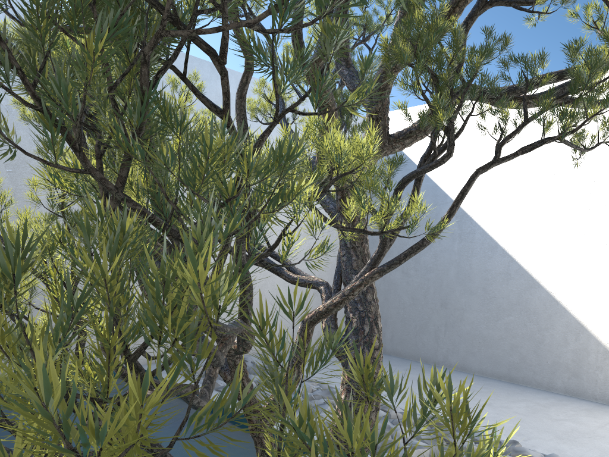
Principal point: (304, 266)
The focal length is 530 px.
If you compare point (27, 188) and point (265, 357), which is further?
point (27, 188)

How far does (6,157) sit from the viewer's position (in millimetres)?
3770

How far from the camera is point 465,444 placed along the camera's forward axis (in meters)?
3.01

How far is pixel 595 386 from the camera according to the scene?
4312mm

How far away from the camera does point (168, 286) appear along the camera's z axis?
26 cm

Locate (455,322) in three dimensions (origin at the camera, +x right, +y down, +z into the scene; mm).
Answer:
(1519, 563, 5280)

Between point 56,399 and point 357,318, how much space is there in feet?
6.01

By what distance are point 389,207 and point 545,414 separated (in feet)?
11.5

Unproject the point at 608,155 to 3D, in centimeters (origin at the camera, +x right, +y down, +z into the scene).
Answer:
(249, -91, 430)

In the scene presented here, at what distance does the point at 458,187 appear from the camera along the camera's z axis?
5.32m

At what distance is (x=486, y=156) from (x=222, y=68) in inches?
199

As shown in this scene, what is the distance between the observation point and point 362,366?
1.07ft

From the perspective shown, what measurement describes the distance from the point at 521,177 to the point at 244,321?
4.27 metres

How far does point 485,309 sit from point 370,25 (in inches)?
132

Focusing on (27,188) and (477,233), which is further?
(477,233)

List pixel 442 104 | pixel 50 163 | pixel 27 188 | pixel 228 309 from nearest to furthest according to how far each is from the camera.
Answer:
pixel 50 163 → pixel 442 104 → pixel 27 188 → pixel 228 309

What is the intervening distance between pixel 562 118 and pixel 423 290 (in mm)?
4325

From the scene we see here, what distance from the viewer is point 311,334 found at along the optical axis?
170cm

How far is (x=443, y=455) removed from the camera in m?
0.29

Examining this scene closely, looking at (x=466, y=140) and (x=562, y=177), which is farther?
(x=466, y=140)

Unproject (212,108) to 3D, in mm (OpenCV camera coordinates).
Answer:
(-93, -159, 528)

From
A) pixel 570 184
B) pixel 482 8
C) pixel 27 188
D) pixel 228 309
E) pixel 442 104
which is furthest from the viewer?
pixel 228 309

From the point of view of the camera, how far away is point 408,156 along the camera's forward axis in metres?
5.79
